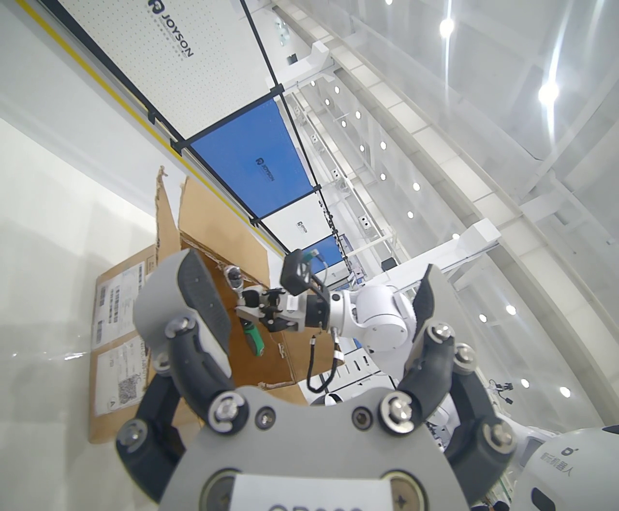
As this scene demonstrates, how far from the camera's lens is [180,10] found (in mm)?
1404

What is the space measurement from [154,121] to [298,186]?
1.687 meters

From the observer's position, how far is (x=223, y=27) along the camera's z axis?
5.131ft

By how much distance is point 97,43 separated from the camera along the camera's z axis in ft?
4.535

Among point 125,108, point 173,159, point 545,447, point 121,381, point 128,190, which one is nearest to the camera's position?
point 121,381

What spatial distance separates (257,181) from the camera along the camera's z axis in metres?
2.831

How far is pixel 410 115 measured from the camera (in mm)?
5419

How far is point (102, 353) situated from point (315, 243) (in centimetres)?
409.3

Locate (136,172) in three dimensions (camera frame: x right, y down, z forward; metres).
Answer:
(-1.228, -0.564, 1.524)

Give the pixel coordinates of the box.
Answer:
(213, 232)

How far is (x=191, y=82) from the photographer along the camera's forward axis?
1.779m

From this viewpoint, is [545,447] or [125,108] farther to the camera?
[125,108]

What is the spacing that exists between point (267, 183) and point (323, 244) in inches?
73.40

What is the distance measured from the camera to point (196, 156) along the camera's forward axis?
2.317m

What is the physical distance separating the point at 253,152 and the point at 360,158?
18.631 feet

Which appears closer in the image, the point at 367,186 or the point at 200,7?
the point at 200,7

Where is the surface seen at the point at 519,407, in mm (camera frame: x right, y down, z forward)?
(4513, 3384, 4732)

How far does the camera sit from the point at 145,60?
156.3 centimetres
